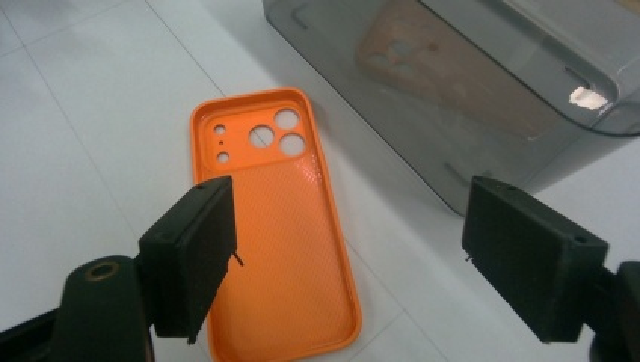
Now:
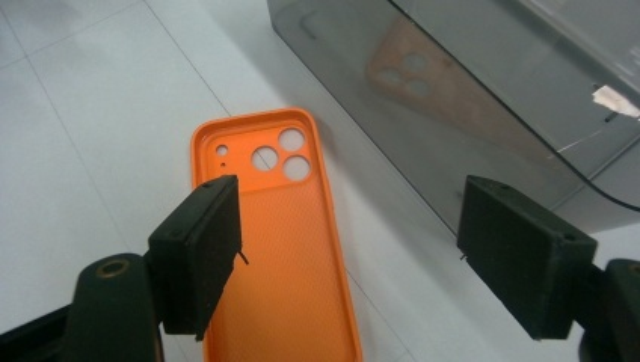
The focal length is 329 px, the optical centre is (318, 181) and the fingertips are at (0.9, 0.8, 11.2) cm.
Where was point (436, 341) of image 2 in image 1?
[432, 301]
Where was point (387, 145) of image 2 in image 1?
[378, 122]
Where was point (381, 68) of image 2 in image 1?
[369, 54]
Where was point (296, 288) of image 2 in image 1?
[295, 259]
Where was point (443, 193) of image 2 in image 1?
[432, 165]
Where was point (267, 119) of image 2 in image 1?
[263, 100]
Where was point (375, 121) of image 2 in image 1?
[366, 98]
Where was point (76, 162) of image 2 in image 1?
[75, 143]
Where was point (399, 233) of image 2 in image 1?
[392, 202]
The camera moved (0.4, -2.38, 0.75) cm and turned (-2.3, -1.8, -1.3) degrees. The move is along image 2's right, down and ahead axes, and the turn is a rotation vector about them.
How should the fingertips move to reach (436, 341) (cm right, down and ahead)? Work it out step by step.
Match in image 1: (432, 301)
Lens distortion: small
Without the rotation = (432, 301) rotated by (2.3, 1.8, 1.3) degrees = (439, 290)
Shift in y = 290 - 341 = -51 px
Pixels from centre = 290 - 181 = 109 px
Depth = (focal length * move down - pixels from centre * move ahead) / shift = (329 * (-2.38) - 109 * 0.75) / (-51) = (-783.02 - 81.75) / (-51) = -864.77 / (-51) = 17.0 cm
Right of the camera ~ 6.2 cm
Down from the camera ~ 8.4 cm
From the fingertips = (right, down, depth) - fingertips = (6.2, 8.4, 17.0) - (0.9, 0.8, 11.2) = (5.3, 7.6, 5.8) cm
Would closing now pinch that exact spot? no
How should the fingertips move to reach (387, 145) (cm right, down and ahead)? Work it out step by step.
Match in image 1: (378, 122)
Lens distortion: small
Without the rotation = (378, 122) rotated by (2.3, 1.8, 1.3) degrees = (391, 109)
Shift in y = 109 - 145 = -36 px
Pixels from centre = 109 - 181 = -72 px
Depth = (focal length * move down - pixels from centre * move ahead) / shift = (329 * (-2.38) - (-72) * 0.75) / (-36) = (-783.02 - (-54)) / (-36) = -729.02 / (-36) = 20.3 cm
Right of the camera = (x - centre x) * depth / focal length = (387 - 318) * 20.3 / 329 = 4.3 cm
Down from the camera = (y - centre y) * depth / focal length = (145 - 181) * 20.3 / 329 = -2.2 cm
From the fingertips = (right, down, depth) - fingertips = (4.3, -2.2, 20.3) - (0.9, 0.8, 11.2) = (3.4, -3.0, 9.1) cm
Would closing now pinch that exact spot? no
